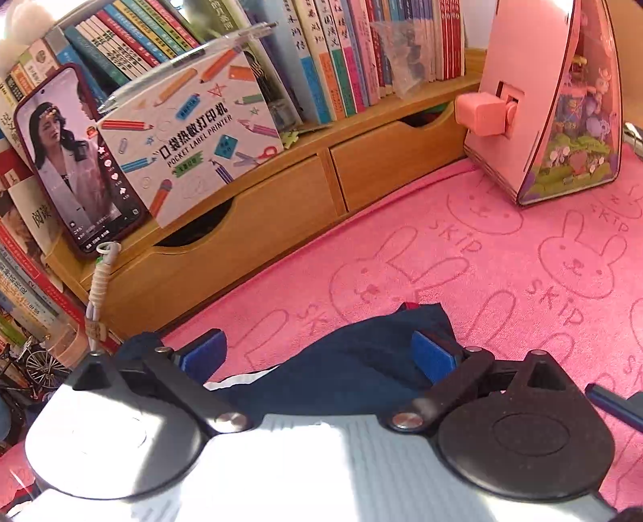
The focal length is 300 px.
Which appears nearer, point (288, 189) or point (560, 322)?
point (560, 322)

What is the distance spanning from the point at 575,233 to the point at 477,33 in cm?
25.7

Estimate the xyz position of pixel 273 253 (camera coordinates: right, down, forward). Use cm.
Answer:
(-4.2, -0.4, 26.7)

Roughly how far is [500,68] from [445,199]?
152 mm

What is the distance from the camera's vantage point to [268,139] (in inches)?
8.53

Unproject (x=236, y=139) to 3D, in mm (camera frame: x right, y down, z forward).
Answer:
(-62, -88, 203)

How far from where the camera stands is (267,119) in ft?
0.684

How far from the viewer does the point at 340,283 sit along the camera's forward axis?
0.238 m

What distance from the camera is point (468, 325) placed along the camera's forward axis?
0.180 metres

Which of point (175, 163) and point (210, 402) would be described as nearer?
point (210, 402)

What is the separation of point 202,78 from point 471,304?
0.245 m

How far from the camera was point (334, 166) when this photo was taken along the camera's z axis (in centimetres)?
25.3

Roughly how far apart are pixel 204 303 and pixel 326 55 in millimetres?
245

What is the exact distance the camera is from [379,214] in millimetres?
282

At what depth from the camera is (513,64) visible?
188 mm

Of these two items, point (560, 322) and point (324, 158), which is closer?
point (560, 322)

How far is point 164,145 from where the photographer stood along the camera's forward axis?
0.175 metres

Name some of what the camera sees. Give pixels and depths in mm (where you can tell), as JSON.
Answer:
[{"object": "pink bunny-print mat", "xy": [502, 261], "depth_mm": 205}, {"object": "navy garment", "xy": [354, 361]}]
